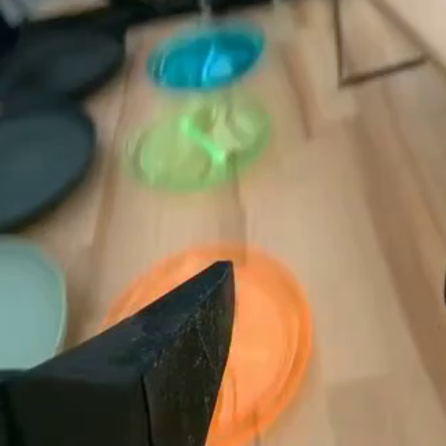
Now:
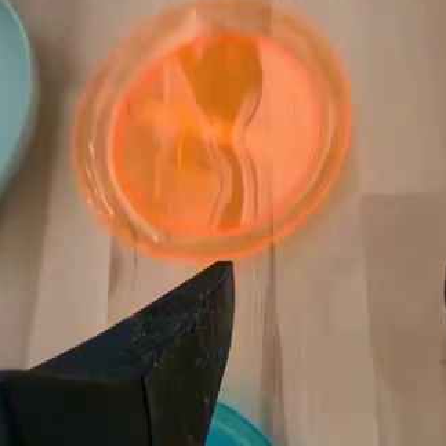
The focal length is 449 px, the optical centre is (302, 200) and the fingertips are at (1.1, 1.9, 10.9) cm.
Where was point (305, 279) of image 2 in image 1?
out of view
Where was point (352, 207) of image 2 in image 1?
[319, 395]
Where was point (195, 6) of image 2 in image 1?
[189, 253]
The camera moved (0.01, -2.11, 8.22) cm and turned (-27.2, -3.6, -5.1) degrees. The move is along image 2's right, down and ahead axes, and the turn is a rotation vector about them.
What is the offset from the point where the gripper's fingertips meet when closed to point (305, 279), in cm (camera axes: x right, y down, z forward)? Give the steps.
Match in image 1: out of view, so can't triangulate
Depth ≈ 22.4 cm
Right of the camera = (x − centre x) × depth ÷ focal length = (305 − 302) × 22.4 ÷ 449 = 0.1 cm
Down from the camera = (y − centre y) × depth ÷ focal length = (279 − 200) × 22.4 ÷ 449 = 3.9 cm
Offset = (right, down, depth) − fingertips = (0.1, 3.9, 22.4) − (1.1, 1.9, 10.9) = (-1.0, 2.0, 11.5) cm
Between the fingers? no
